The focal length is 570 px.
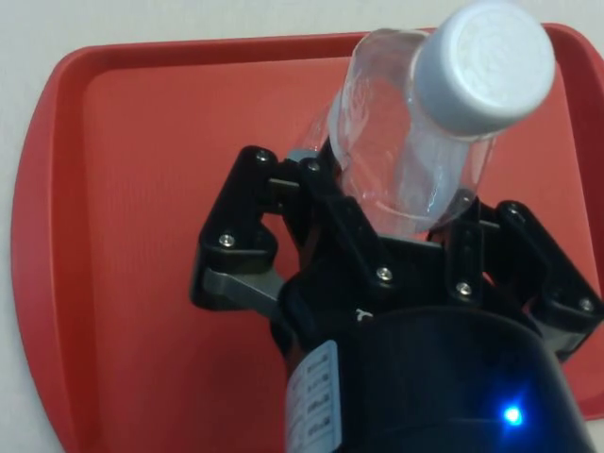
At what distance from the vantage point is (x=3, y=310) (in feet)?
1.126

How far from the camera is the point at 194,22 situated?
1.254ft

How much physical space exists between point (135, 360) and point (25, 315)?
2.59 inches

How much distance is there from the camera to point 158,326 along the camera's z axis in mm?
349

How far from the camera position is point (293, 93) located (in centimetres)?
38.0

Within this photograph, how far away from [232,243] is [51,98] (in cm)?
24.0

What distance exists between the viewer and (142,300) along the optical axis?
35.0 centimetres

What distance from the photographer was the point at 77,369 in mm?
334

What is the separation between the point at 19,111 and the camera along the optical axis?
1.189 feet

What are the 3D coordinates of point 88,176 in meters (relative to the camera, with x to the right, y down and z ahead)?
(-0.134, -0.037, 0.358)

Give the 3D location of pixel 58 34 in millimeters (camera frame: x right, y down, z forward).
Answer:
(-158, -130, 372)

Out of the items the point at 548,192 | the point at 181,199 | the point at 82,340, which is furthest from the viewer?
the point at 548,192

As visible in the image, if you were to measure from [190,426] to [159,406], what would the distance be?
2.2cm

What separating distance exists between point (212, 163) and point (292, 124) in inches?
2.29

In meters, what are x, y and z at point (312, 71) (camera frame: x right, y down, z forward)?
(0.006, -0.110, 0.384)

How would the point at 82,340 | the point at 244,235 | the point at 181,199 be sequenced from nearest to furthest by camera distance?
the point at 244,235, the point at 82,340, the point at 181,199

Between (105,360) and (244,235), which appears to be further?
(105,360)

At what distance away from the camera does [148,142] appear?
366mm

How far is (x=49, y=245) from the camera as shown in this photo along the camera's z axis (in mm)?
328

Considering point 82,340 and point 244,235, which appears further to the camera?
point 82,340

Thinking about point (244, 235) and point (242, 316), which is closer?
point (244, 235)

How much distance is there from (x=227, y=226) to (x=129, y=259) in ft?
0.668

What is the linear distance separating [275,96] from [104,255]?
149 millimetres
